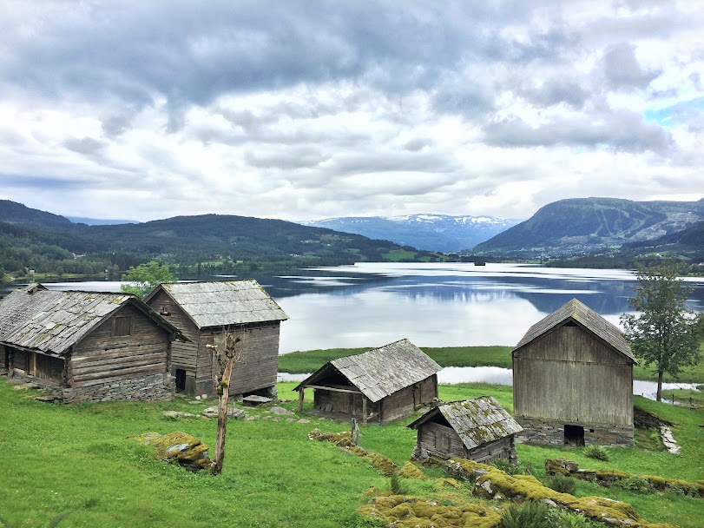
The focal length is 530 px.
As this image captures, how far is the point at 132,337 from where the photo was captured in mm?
33531

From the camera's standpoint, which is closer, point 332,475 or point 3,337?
point 332,475

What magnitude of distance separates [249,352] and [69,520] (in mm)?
29992

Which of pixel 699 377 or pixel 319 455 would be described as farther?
pixel 699 377

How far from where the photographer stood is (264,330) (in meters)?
44.0

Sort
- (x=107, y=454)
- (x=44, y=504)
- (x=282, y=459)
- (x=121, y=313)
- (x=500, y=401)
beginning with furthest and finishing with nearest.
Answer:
(x=500, y=401), (x=121, y=313), (x=282, y=459), (x=107, y=454), (x=44, y=504)

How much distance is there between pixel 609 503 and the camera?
659 inches

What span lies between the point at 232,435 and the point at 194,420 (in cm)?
381

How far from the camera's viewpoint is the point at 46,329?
106ft

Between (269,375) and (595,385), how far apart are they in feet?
81.8

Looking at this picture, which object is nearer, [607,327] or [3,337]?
[3,337]

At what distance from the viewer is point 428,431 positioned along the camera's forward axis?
26.8 metres

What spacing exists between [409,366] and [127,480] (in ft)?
97.0

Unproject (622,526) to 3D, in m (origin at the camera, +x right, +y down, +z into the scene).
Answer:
(7.72, 7.49, 15.05)

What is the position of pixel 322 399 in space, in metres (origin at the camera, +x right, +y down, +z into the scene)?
(-2.26, 10.42, 40.47)

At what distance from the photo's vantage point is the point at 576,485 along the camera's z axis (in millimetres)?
22453

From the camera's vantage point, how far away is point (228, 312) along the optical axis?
4206cm

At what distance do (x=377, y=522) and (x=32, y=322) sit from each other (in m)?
29.0

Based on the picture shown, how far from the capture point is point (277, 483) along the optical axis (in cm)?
1897

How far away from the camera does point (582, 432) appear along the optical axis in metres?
35.8

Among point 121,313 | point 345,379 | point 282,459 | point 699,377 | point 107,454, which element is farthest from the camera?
point 699,377

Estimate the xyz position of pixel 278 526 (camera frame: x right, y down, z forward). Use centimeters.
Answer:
(-200, 711, 1428)

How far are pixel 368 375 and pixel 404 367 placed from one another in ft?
14.8
